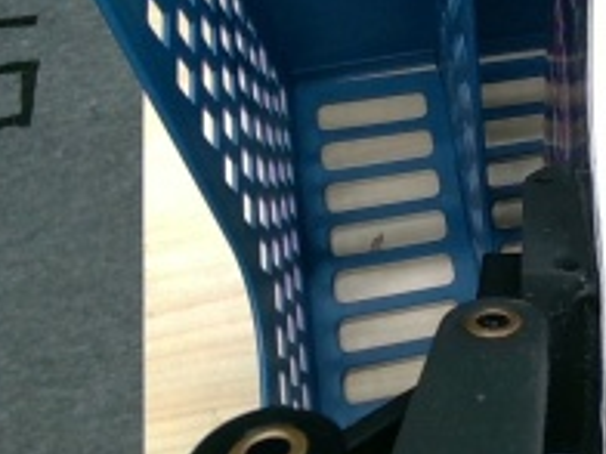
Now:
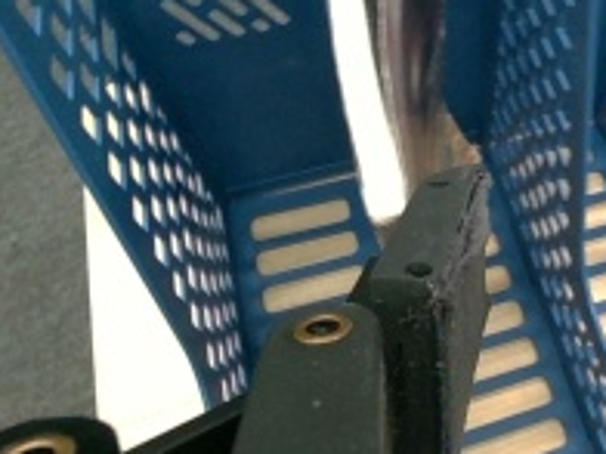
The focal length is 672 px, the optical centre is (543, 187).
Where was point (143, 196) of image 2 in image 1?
[192, 61]
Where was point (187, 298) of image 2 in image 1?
[239, 188]
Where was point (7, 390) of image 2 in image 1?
[83, 249]
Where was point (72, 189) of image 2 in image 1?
hidden
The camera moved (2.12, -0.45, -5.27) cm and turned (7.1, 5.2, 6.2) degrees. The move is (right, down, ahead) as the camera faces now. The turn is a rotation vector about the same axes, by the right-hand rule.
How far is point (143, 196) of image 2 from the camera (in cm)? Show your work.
Same point in image 1: (192, 61)
Lens distortion: small
With the camera's turn undone = (192, 61) rotated by (-7.1, -5.2, -6.2) degrees = (108, 184)
Parallax in x = 108 - 143 = -35 px
Pixels from centre = 108 - 543 = -435 px
Depth = (focal length * move right - pixels from centre * move ahead) / parallax = (672 * 2.12 - (-435) * (-5.27)) / (-35) = (1424.64 - 2292.45) / (-35) = -867.81 / (-35) = 24.8 cm
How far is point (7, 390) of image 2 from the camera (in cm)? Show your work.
Same point in image 1: (83, 249)
Lens distortion: too large to triangulate
Depth ~ 90.7 cm
